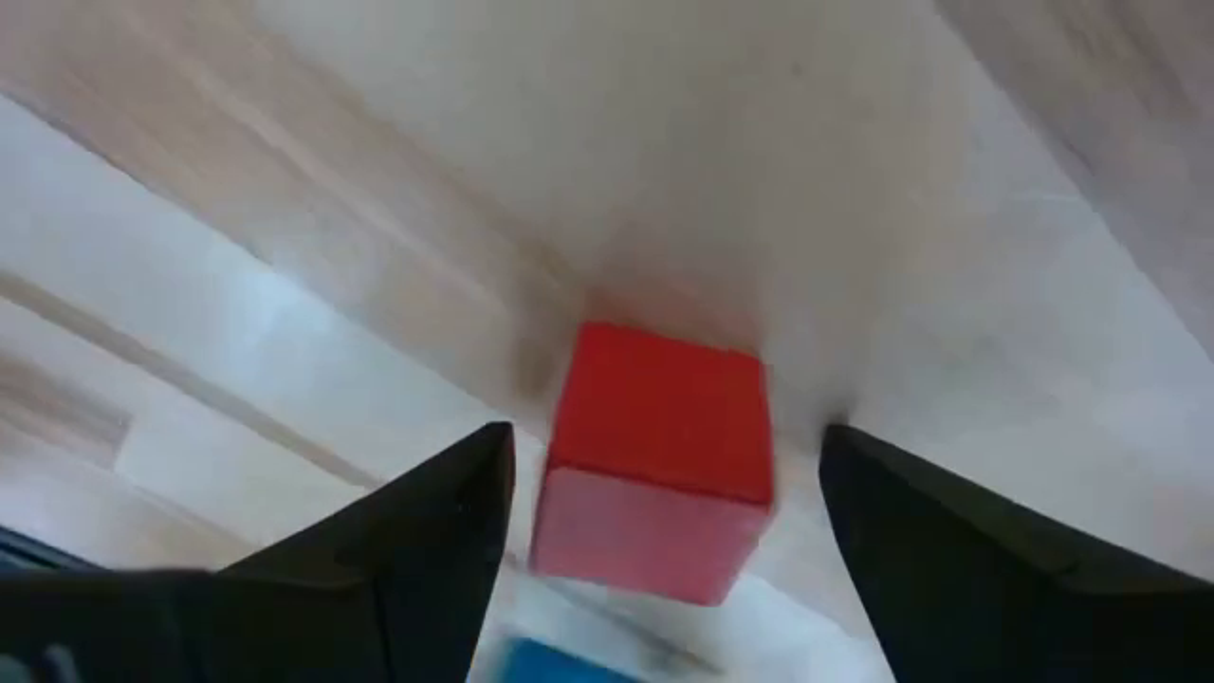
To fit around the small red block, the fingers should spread 3.3 cm.
